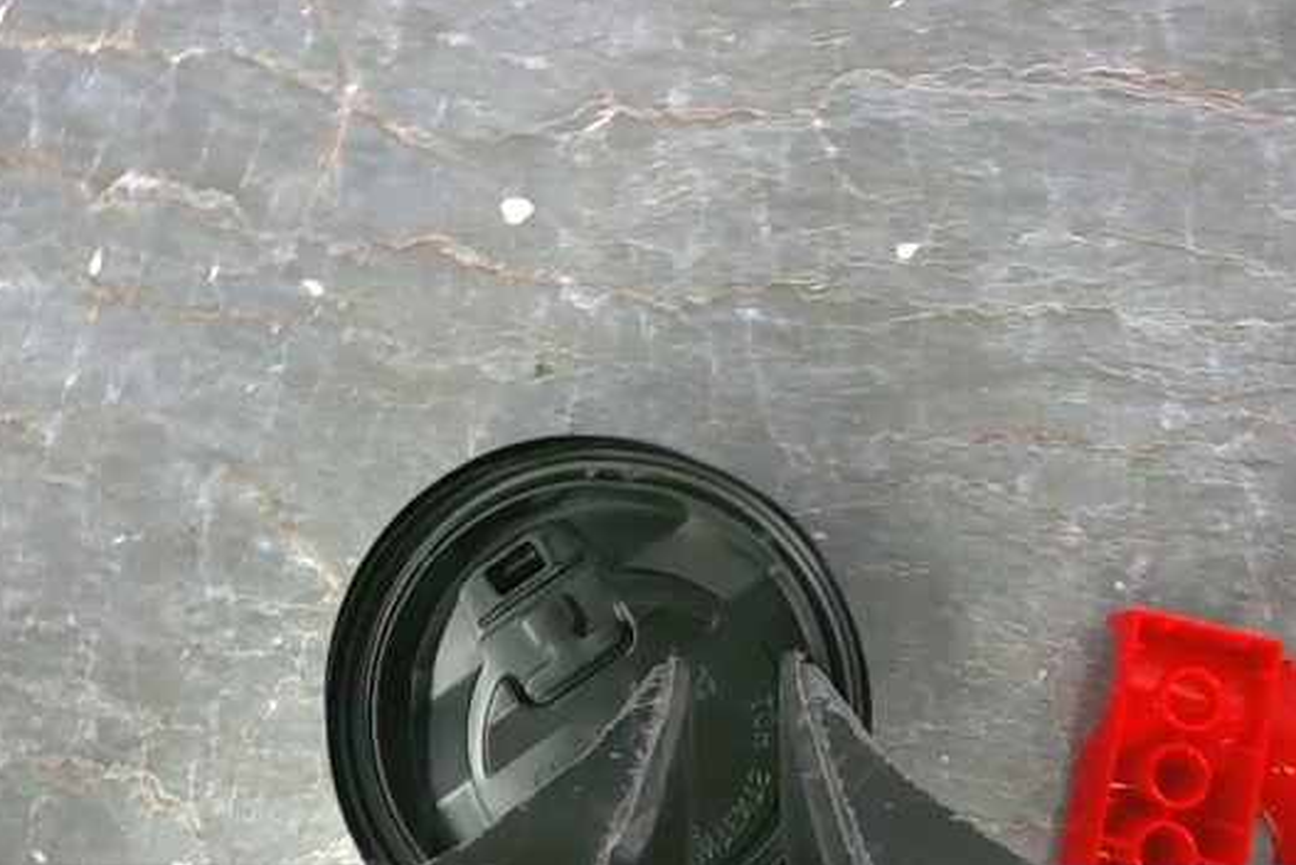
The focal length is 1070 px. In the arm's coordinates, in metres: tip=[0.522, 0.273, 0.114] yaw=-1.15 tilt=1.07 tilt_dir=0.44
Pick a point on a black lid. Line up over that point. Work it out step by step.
Black lid: pixel (587, 555)
Going straight down, the gripper lands at: (745, 699)
Offset right in the image ≈ -0.028 m
Offset up in the image ≈ 0.025 m
Image right, in the arm's axes = (cos(yaw), sin(yaw)) = (cos(-1.15), sin(-1.15)) = (0.408, -0.913)
Image up, in the arm's axes = (-sin(yaw), cos(yaw)) = (0.913, 0.408)
Move = offset right · image right + offset up · image up = -0.028 · (0.408, -0.913) + 0.025 · (0.913, 0.408) = (0.011, 0.036) m
Goal = tip + move = (0.522, 0.273) + (0.011, 0.036) = (0.533, 0.309) m
Distance to move = √(0.011² + 0.036²) = 0.038 m
Lined up already (within 0.02 m)? 0.038 ≥ 0.02, so no
